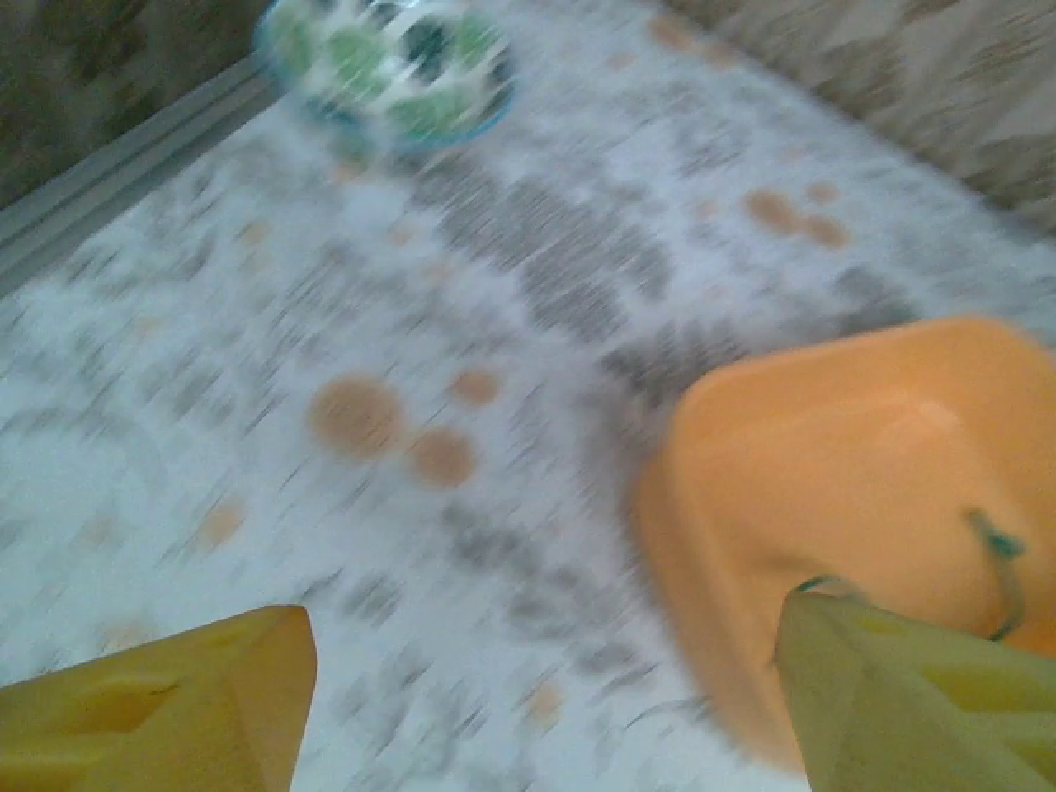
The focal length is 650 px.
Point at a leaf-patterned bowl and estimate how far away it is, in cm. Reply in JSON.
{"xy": [413, 75], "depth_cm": 35.9}
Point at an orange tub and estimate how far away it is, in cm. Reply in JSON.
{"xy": [842, 457], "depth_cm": 33.3}
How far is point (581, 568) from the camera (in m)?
0.27
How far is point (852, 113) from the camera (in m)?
0.52
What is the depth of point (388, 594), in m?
0.24
